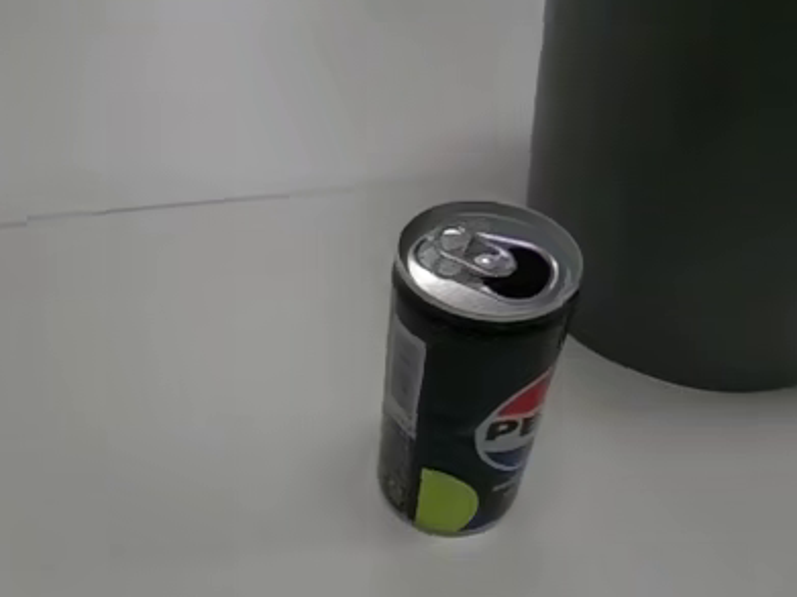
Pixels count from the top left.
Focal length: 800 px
**How wide do my fingers need to spread to hold the can? I need it in mm.**
Roughly 48 millimeters.

**depth of the gray bin
I need it in mm.**
Roughly 247 millimeters.

**Length of the straight line joining the can at pixel column 475, row 369 and the gray bin at pixel column 694, row 66? I need it in mm.**
Roughly 123 millimeters.

